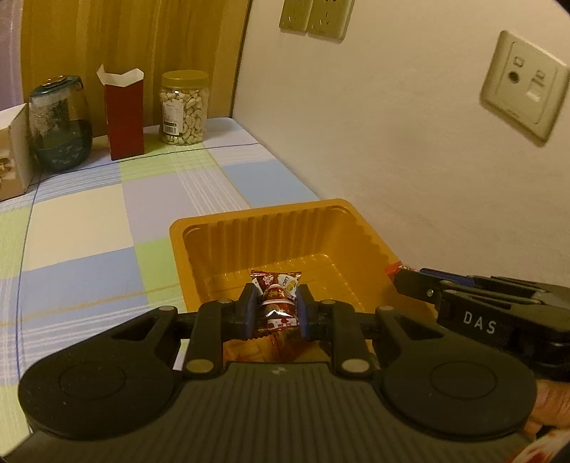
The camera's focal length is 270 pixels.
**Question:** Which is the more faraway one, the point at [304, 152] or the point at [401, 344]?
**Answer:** the point at [304, 152]

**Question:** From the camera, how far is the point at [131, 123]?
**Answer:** 38.3 centimeters

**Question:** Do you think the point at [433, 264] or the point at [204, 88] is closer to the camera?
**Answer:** the point at [433, 264]

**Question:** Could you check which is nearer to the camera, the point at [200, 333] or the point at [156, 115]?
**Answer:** the point at [200, 333]

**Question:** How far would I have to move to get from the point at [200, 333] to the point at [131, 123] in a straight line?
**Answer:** 43.3 centimeters

